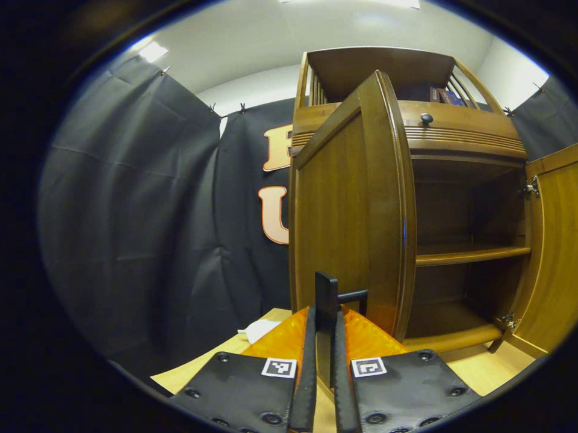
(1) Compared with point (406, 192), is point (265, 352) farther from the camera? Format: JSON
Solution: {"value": false}
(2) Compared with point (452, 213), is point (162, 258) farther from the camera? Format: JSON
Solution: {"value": true}
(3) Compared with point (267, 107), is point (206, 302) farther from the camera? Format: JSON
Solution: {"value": false}
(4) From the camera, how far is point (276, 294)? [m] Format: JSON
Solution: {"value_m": 1.027}
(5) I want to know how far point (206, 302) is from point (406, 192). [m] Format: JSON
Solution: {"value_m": 1.122}
